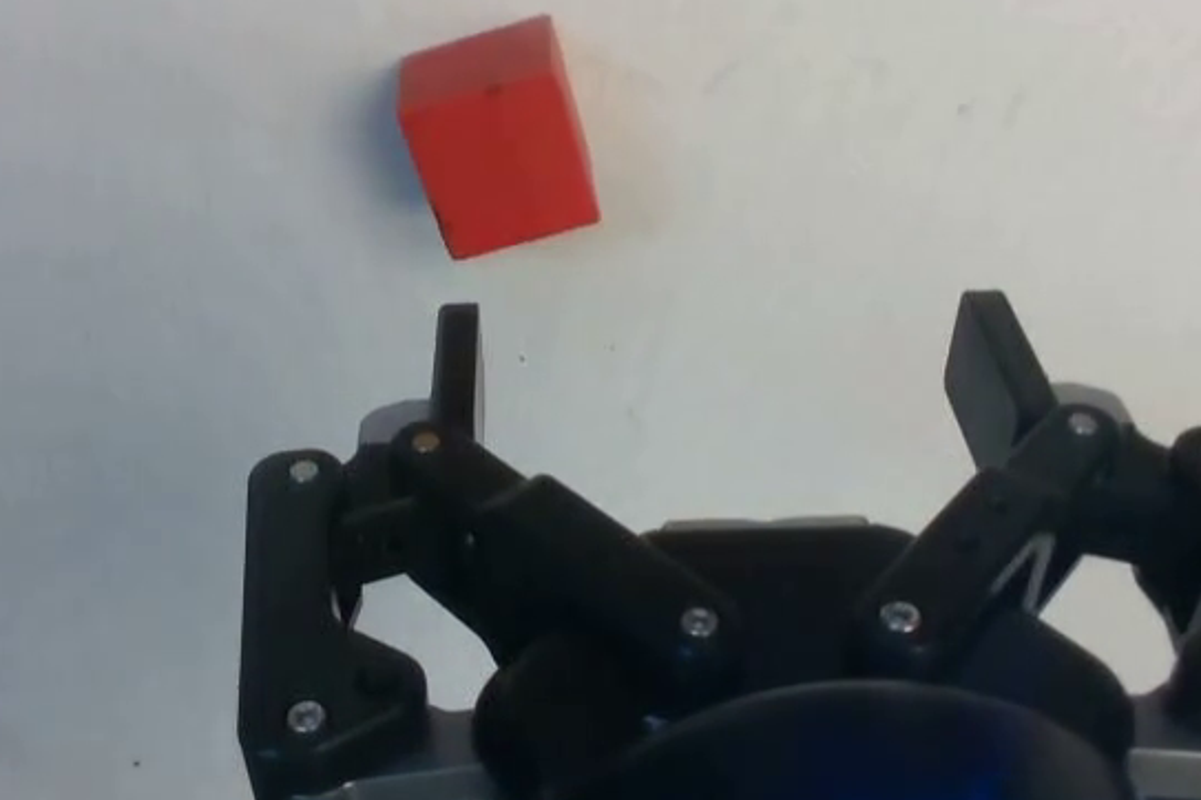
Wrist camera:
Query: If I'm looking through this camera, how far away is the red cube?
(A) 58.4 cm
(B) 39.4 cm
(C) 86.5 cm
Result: (B) 39.4 cm
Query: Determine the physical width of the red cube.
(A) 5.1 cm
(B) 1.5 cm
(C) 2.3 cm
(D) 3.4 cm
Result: (A) 5.1 cm
